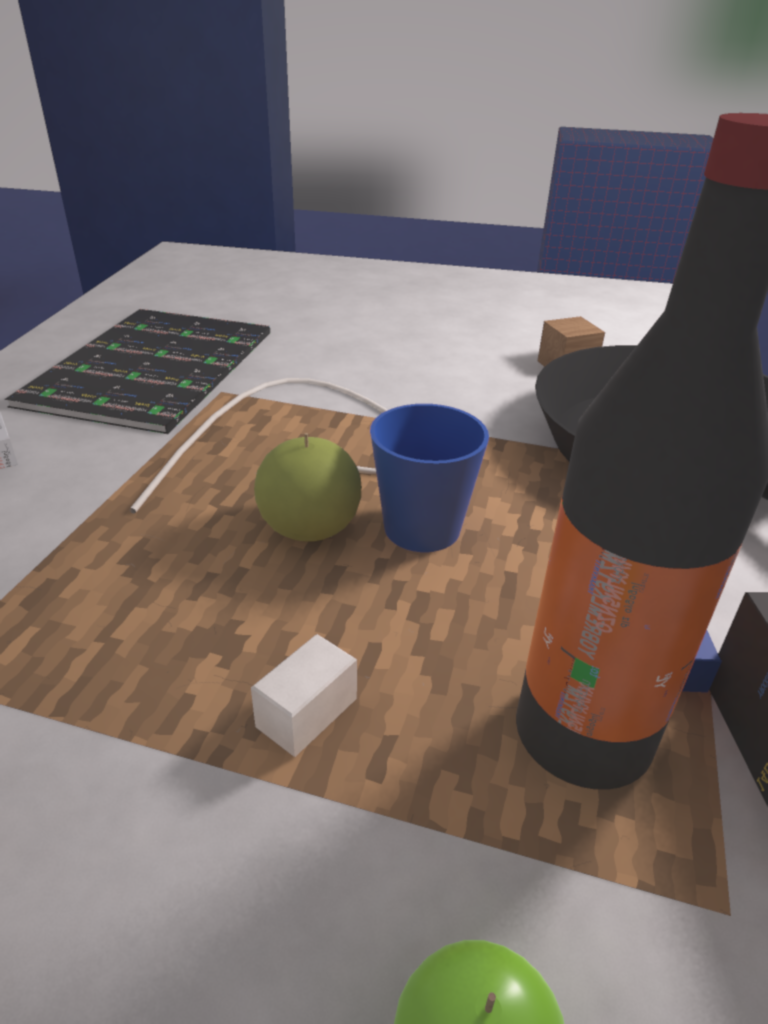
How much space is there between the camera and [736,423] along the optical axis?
257 mm

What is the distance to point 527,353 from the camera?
0.812 metres

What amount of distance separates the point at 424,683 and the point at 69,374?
0.506m

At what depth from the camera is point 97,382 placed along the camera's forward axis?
706 millimetres

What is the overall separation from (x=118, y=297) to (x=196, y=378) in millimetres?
286

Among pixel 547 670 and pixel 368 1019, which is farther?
pixel 547 670

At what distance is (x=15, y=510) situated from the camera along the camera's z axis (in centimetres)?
55.1

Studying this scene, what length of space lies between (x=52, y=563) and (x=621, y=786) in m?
0.391

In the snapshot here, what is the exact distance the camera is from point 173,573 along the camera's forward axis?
1.631ft

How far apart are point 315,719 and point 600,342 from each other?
53.7 centimetres

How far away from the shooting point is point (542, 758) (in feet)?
1.241

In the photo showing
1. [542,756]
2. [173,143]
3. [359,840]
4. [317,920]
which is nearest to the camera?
[317,920]

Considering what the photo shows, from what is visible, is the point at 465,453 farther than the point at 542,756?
Yes

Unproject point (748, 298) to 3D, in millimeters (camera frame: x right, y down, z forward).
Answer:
(122, -72, 242)

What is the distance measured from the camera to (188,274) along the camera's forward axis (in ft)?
3.266

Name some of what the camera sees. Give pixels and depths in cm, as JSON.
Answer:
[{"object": "book", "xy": [142, 371], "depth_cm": 72.8}, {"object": "block", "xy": [304, 694], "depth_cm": 37.2}]

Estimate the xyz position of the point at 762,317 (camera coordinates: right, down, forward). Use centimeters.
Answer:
(178.1, -91.5, 339.5)

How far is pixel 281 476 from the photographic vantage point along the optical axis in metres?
0.487
